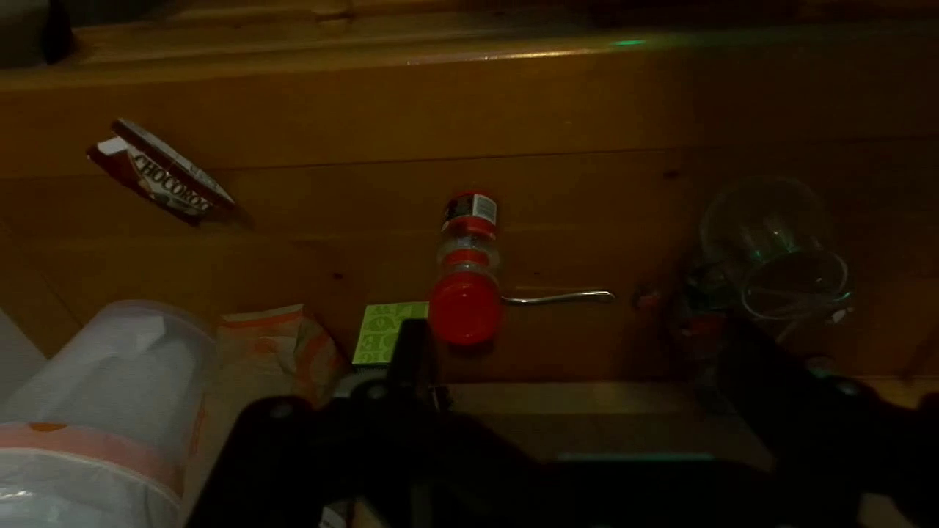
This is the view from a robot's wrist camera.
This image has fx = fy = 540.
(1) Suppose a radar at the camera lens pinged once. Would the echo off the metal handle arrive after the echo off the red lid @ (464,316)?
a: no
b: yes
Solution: b
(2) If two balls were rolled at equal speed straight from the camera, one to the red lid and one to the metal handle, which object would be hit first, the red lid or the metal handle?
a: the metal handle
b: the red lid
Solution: b
